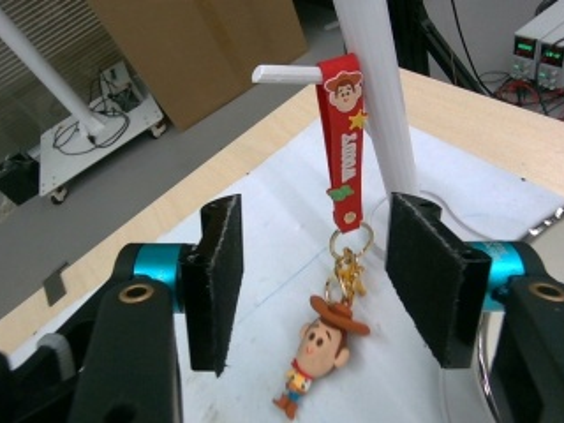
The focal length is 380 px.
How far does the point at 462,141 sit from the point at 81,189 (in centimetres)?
182.7

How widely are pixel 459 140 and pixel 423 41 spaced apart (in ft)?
3.191

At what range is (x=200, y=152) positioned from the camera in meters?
1.602

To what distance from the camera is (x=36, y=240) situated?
65.01 inches

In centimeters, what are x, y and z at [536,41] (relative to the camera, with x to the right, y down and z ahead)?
(72.1, -48.2, 108.6)

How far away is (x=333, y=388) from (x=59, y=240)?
1662 mm

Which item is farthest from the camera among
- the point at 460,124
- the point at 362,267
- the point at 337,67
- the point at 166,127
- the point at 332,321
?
the point at 166,127

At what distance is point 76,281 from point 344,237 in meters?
0.293

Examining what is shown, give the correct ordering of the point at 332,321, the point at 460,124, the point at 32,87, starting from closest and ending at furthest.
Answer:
the point at 332,321 → the point at 460,124 → the point at 32,87

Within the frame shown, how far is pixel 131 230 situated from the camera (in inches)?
16.54

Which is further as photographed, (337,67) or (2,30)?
(2,30)

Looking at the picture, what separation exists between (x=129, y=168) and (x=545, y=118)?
66.66 inches

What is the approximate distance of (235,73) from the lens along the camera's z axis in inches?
67.49

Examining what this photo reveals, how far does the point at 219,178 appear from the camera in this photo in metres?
0.419

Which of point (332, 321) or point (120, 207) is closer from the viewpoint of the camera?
point (332, 321)

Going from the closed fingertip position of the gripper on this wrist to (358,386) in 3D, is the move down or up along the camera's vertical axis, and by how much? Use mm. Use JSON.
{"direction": "down", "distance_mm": 95}

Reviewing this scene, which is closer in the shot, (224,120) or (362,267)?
(362,267)

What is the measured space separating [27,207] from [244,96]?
1208 millimetres

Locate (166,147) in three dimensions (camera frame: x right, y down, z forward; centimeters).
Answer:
(-52.3, -29.1, 172.5)

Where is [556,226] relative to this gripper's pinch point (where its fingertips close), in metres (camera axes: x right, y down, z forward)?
(0.100, -0.001, 0.037)

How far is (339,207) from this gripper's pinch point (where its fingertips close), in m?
0.108

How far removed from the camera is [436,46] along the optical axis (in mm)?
1109

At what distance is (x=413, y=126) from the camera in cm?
34.1

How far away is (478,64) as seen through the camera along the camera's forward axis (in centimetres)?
141.0

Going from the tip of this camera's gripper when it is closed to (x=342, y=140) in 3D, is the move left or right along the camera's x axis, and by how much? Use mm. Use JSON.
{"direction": "right", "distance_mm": 22}

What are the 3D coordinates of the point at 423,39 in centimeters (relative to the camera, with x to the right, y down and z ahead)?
(41.8, -50.6, 112.9)

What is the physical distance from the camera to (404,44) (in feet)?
3.799
